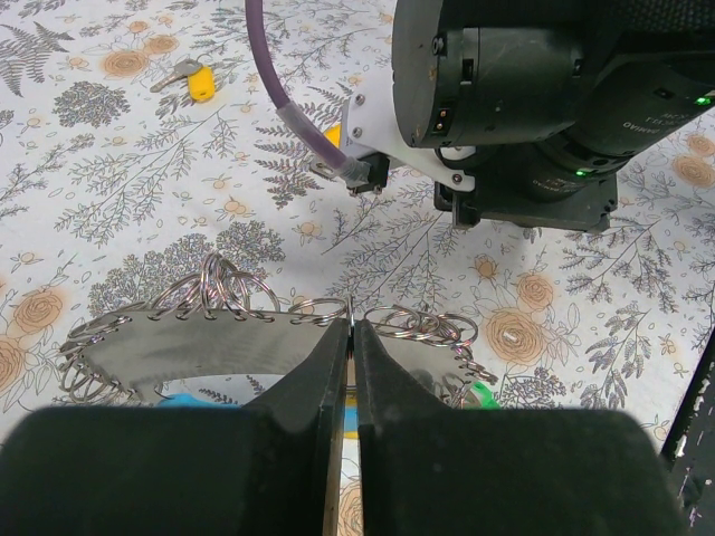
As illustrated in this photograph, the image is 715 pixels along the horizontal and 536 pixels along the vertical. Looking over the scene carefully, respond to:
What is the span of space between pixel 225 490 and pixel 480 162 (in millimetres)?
218

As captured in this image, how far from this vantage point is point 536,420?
3.4 centimetres

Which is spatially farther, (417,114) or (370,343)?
(417,114)

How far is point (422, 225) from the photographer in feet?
1.089

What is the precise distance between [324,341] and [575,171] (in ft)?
0.479

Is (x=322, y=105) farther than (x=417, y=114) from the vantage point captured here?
Yes

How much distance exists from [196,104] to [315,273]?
0.654ft

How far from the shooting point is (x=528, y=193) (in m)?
0.225

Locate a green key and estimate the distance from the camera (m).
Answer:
[482,392], 0.261 m

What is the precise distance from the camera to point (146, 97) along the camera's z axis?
0.375 meters

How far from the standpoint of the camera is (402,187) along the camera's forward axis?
0.349 meters

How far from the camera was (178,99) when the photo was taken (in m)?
0.377

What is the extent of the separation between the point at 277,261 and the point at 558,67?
0.711 ft

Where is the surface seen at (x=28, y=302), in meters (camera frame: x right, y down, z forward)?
(-0.211, 0.018, 0.274)

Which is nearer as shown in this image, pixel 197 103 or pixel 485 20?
pixel 485 20

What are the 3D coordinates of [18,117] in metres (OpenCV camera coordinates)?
(-0.279, -0.127, 0.351)

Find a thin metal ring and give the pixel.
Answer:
(350, 310)

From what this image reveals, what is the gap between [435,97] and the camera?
134 mm

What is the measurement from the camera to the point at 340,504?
0.761ft
